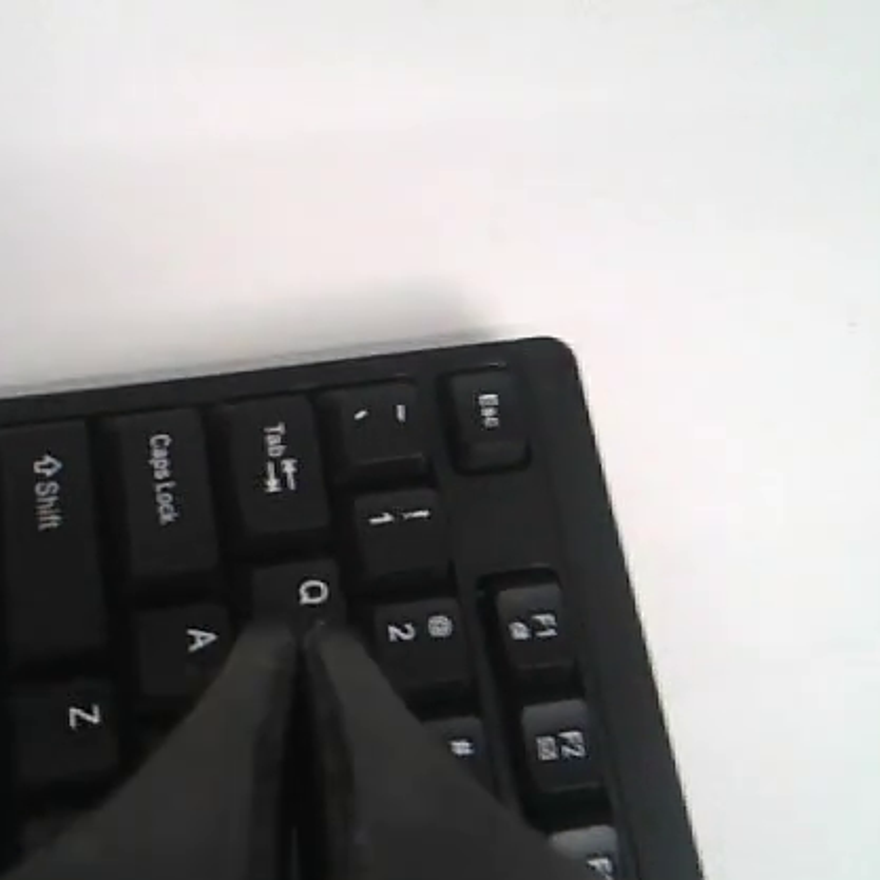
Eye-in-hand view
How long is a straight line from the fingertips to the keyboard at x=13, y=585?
roughly 6.3 cm
